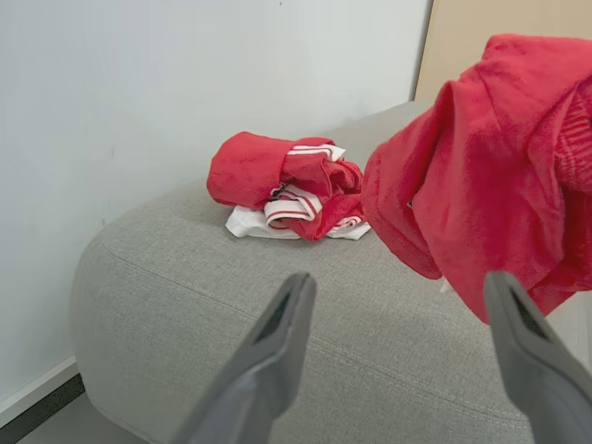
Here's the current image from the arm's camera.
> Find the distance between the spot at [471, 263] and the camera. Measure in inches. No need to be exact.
~8 in
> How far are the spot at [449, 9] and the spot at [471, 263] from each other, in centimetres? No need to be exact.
~148 cm
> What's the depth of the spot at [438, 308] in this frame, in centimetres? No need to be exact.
~38 cm
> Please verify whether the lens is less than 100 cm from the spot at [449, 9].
nope
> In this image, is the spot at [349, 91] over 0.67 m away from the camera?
yep
